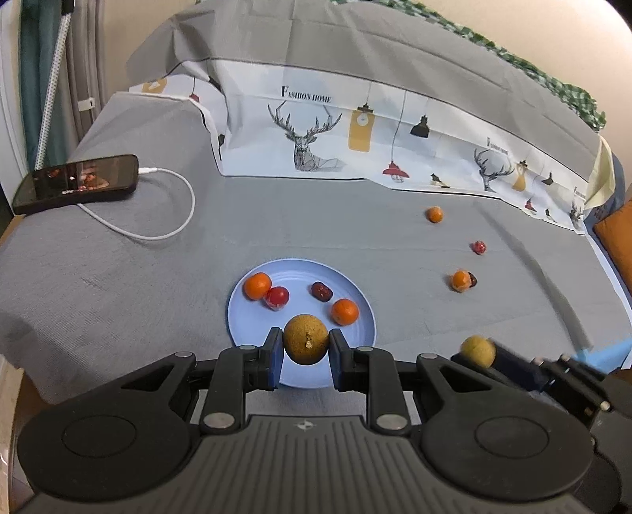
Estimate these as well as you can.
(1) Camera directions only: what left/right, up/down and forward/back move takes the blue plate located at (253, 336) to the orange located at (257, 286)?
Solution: Right 0.2 cm, then up 6.2 cm, then forward 2.2 cm
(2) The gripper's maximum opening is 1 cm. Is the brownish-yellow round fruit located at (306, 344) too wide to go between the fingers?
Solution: Yes
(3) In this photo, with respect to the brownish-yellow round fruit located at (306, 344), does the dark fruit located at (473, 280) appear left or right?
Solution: Right
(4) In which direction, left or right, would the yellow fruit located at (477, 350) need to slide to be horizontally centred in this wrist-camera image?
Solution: Left
